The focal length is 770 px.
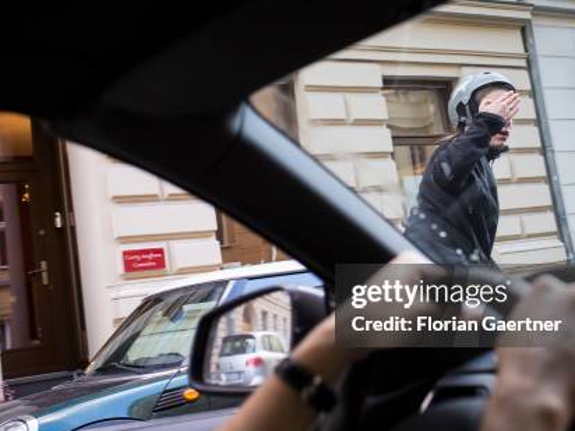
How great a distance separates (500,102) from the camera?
6.07ft

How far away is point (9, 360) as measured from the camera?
6.26 m

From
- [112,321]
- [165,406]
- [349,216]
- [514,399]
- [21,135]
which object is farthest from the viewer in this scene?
[112,321]

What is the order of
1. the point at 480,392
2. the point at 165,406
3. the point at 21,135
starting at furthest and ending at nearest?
the point at 165,406 > the point at 21,135 > the point at 480,392

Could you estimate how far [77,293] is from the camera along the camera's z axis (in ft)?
22.2

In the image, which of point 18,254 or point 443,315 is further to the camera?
point 18,254

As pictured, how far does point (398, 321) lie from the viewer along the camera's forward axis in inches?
49.3

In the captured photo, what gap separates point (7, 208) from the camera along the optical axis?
23.1 ft

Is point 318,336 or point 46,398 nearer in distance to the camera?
point 318,336

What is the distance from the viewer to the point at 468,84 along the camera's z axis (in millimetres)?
1708

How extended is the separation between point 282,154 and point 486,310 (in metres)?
0.44

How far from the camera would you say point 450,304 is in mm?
1277

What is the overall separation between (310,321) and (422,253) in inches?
9.2

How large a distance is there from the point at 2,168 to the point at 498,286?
243 inches

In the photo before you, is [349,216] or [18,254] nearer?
[349,216]

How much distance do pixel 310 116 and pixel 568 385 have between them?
2.25ft

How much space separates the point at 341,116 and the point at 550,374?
708mm

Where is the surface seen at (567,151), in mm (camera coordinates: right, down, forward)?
(607, -139, 1698)

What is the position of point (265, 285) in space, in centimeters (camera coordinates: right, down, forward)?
(-5, 15, 165)

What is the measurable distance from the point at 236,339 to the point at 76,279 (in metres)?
5.70

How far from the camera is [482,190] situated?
5.81 ft

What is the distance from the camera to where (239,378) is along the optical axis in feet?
5.12

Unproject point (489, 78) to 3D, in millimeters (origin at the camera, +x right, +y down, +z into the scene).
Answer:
(470, -319, 1817)
